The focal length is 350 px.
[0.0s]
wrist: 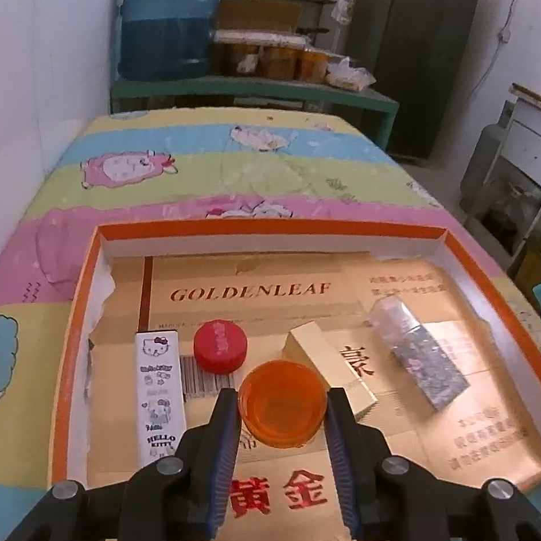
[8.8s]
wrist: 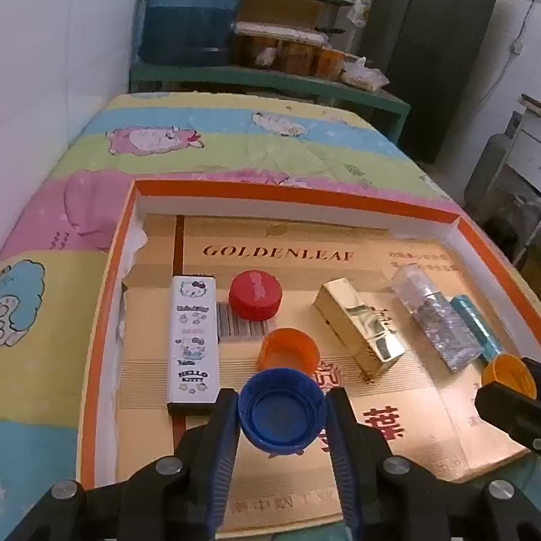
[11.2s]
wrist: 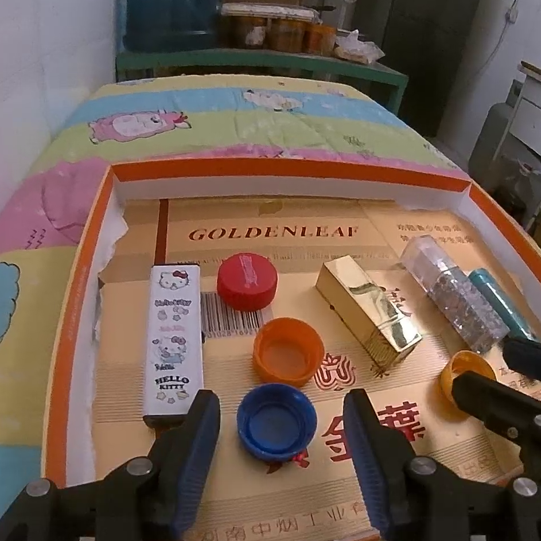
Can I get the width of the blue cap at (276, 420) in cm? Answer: Approx. 3.0 cm.
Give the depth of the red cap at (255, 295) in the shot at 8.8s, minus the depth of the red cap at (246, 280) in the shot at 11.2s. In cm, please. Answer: 2.7 cm.
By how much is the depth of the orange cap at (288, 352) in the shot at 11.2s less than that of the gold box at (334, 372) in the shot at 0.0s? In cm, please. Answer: 2.6 cm.
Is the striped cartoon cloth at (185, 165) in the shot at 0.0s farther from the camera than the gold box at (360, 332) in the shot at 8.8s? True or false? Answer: True.
